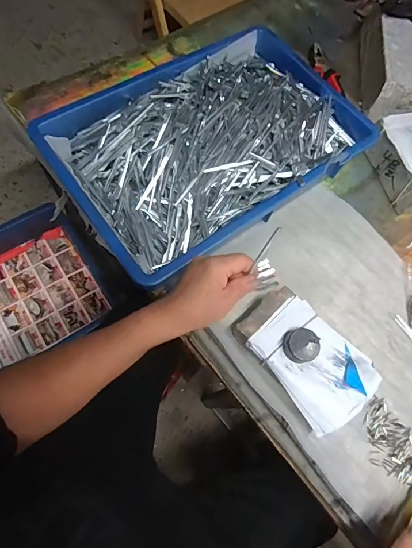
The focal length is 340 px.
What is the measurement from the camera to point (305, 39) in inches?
26.18

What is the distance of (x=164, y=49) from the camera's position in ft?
2.056

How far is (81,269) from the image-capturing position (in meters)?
0.736

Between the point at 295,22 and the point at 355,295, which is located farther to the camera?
the point at 295,22

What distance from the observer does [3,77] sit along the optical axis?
3.826ft

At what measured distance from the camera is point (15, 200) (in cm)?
106.6

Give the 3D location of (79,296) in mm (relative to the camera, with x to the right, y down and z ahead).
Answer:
(-265, 46, 718)

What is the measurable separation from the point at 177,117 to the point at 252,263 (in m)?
0.261

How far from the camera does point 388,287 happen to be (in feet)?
1.640

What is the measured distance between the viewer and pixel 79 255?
2.457ft

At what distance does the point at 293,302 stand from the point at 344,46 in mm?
557

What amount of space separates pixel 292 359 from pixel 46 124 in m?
0.437

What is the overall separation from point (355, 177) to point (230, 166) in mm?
235

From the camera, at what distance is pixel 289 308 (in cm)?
43.4

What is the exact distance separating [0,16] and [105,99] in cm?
102.9

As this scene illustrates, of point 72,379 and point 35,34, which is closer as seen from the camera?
point 72,379

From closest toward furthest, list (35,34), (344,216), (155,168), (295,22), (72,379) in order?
(72,379) → (155,168) → (344,216) → (295,22) → (35,34)

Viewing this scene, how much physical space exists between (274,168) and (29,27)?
4.135 ft

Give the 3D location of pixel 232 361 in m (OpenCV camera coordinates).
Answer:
(0.033, 0.109, 0.430)

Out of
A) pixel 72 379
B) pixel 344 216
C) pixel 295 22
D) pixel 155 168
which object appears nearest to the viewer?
pixel 72 379

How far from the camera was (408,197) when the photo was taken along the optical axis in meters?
0.518

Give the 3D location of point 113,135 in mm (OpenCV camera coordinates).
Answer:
(-125, -188, 467)
